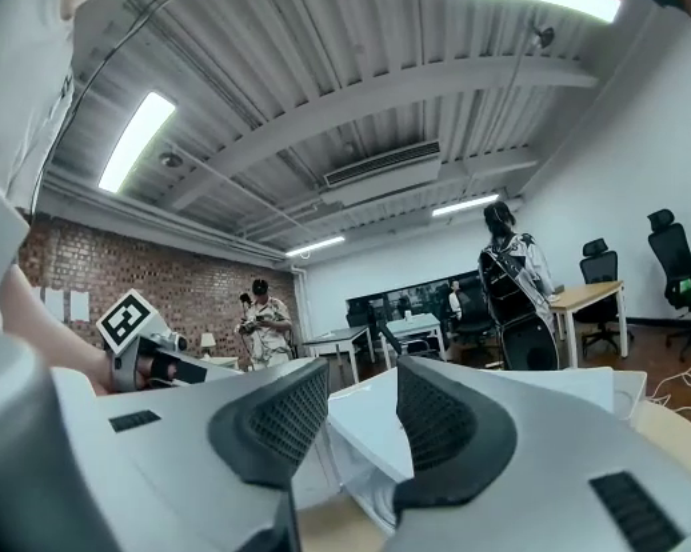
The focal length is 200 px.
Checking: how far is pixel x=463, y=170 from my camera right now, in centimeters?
Roughly 253.7 cm
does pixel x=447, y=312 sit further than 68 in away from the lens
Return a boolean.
True
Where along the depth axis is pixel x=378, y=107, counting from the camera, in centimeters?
Roughly 132.7 cm
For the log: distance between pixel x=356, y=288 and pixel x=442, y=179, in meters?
Roughly 2.932 m
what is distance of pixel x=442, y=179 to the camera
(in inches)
Roughly 104.6 in
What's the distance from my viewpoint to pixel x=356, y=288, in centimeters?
Roughly 466.0 cm
